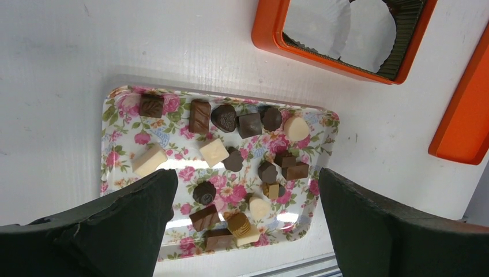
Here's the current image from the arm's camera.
- Please find the distance between the flowered tray seen at <131, 132> and the gripper's fingertips. I need it in centimetres. Digits only.
= 16.7
- Which way must you shift to be aligned with the chocolate seen at <223, 115>: left or right?
= left
- Suppose you drive the end effector forward by 7 cm. Would you still come up short of the chocolate seen at <223, 115>?
= Yes
